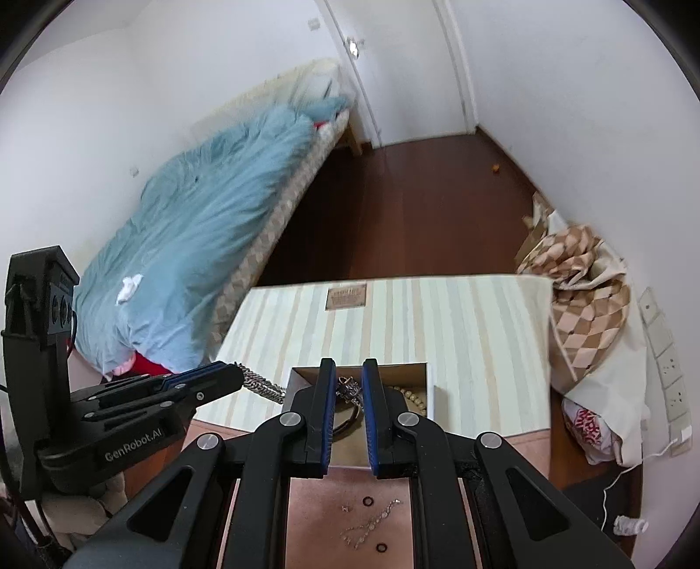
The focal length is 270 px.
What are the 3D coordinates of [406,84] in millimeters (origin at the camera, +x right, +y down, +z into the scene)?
(458, -1688, 1610)

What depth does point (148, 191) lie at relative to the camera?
4.938 feet

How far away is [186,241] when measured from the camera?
0.572 meters

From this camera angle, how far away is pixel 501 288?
1.263 ft

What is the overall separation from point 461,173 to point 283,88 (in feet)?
4.960

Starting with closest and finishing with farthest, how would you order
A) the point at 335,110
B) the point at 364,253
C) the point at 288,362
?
the point at 288,362
the point at 364,253
the point at 335,110

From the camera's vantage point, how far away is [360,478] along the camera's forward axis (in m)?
0.281

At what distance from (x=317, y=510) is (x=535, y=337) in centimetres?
37.7

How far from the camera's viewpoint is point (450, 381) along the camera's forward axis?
32.6 centimetres

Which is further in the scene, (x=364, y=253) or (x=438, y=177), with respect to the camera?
(x=438, y=177)

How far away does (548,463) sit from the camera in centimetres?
20.7

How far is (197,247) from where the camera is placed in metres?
0.558

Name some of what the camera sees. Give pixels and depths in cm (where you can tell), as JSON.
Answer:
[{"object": "box", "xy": [431, 385], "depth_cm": 26.4}, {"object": "thin necklace", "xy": [349, 388]}, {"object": "small earring", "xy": [347, 508], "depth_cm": 25.8}]

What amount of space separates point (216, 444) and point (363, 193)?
171.4cm

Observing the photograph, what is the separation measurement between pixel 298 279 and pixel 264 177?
0.568 m

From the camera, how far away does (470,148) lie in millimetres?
1655

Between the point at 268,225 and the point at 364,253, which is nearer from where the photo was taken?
the point at 268,225

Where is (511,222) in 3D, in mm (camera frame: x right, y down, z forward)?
(771, -357, 1076)
